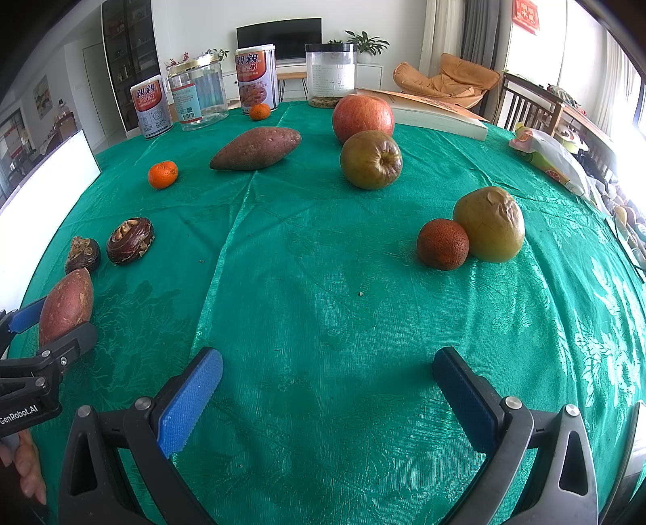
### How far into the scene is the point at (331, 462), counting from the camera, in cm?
8.3 cm

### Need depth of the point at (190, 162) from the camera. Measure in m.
0.235 m

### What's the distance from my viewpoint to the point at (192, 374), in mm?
82 mm

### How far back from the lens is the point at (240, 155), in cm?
18.9 cm

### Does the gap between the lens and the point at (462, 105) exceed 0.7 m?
yes

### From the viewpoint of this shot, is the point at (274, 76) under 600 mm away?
yes

